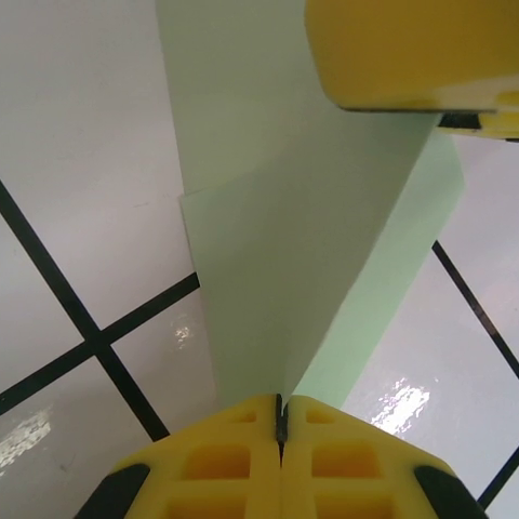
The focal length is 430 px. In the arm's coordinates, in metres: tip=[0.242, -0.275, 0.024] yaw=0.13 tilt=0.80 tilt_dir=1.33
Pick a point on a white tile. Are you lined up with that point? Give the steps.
White tile: pixel (437, 386)
Going straight down, the gripper lands at: (258, 412)
Gap right in the picture ≈ 0.056 m
Gap up in the picture ≈ 0.007 m
Picture right, in the arm's axes = (cos(yaw), sin(yaw)) = (cos(0.13), sin(0.13)) = (0.992, 0.130)
Picture up, in the arm's axes = (-sin(yaw), cos(yaw)) = (-0.130, 0.992)
Move = gap right · picture right + gap up · picture up = 0.056 · (0.992, 0.130) + 0.007 · (-0.130, 0.992) = (0.055, 0.014) m
New position = tip + move = (0.242, -0.275) + (0.055, 0.014) = (0.297, -0.261) m
Distance to move = √(0.055² + 0.014²) = 0.057 m
Lined up (within 0.02 m)? 0.057 ≥ 0.02, so no
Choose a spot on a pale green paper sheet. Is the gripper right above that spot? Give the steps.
Pale green paper sheet: pixel (313, 218)
Going straight down, the gripper lands at: (258, 412)
Gap right in the picture ≈ 0.015 m
Gap up in the picture ≈ 0.054 m
Picture right, in the arm's axes = (cos(yaw), sin(yaw)) = (cos(0.13), sin(0.13)) = (0.992, 0.130)
Picture up, in the arm's axes = (-sin(yaw), cos(yaw)) = (-0.130, 0.992)
Move = gap right · picture right + gap up · picture up = 0.015 · (0.992, 0.130) + 0.054 · (-0.130, 0.992) = (0.008, 0.056) m
New position = tip + move = (0.242, -0.275) + (0.008, 0.056) = (0.250, -0.219) m
Distance to move = √(0.008² + 0.056²) = 0.057 m
Lined up (within 0.02 m)? 0.057 ≥ 0.02, so no
